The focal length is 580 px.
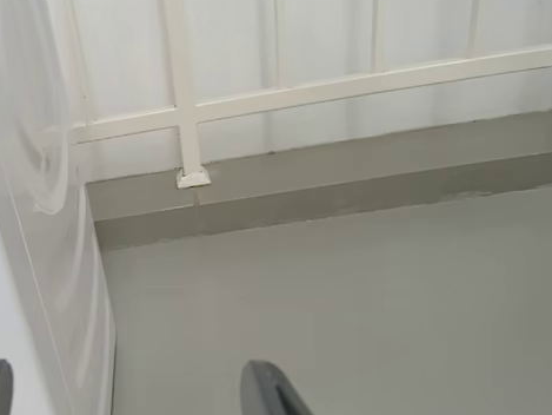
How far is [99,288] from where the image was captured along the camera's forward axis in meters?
0.808

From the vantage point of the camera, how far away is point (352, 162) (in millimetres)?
1397

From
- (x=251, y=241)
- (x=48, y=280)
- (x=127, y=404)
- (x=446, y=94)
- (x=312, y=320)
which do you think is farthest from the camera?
(x=446, y=94)

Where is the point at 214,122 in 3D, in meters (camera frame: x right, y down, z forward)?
(-0.149, -0.201, 1.459)

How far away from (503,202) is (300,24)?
545mm

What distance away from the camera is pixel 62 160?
2.194ft

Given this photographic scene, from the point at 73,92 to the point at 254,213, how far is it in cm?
49.2

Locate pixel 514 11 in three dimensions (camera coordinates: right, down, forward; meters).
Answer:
(0.460, -0.380, 1.430)

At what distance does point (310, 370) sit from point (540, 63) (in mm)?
929

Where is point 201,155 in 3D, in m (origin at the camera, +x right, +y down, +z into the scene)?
(-0.183, -0.129, 1.480)

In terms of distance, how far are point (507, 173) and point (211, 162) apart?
62.2cm

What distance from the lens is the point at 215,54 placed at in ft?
4.479

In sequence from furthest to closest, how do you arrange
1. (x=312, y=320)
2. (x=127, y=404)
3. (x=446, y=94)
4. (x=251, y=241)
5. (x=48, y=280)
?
(x=446, y=94)
(x=251, y=241)
(x=312, y=320)
(x=127, y=404)
(x=48, y=280)

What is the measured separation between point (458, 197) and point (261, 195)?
39.1 cm

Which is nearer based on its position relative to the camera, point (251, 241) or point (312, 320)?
point (312, 320)

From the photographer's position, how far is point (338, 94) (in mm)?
1400

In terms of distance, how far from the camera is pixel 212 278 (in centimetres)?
110.0

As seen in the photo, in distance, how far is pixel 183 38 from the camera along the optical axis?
1.269m

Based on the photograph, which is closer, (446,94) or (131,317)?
(131,317)

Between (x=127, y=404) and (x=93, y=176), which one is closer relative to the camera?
(x=127, y=404)

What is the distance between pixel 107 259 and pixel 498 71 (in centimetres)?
90.7

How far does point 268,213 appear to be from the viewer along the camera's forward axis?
129.1 cm

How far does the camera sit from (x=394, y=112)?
4.990 ft
